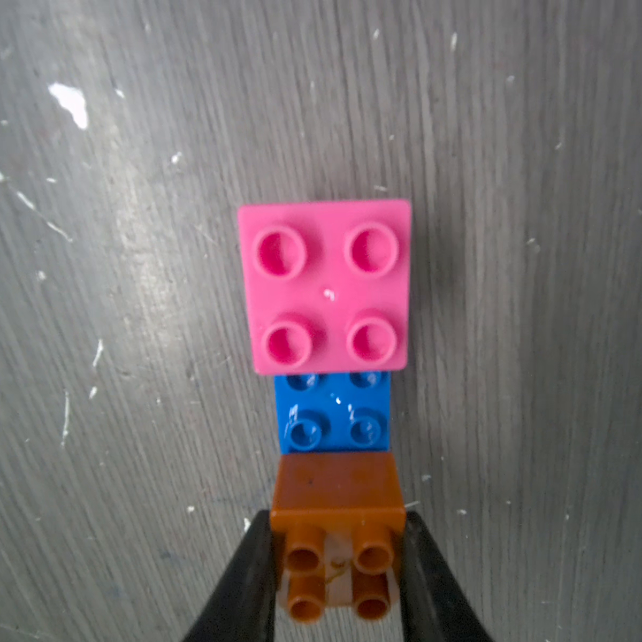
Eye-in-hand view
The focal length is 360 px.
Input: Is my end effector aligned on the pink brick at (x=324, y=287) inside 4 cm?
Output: No.
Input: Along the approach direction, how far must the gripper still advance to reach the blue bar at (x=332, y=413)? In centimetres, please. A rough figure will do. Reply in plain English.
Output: Only counting the approach direction, the blue bar at (x=332, y=413) is forward of the fingertip plane by 1 cm.
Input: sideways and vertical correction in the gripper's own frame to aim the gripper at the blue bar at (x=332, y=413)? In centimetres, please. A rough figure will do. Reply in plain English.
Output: The alignment correction needed for the blue bar at (x=332, y=413) in the tool frame is 1 cm to the left and 3 cm up.
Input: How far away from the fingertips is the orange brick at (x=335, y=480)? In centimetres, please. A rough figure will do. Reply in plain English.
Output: The distance from the fingertips to the orange brick at (x=335, y=480) is 2 cm.
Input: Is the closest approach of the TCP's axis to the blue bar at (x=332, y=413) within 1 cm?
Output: No.
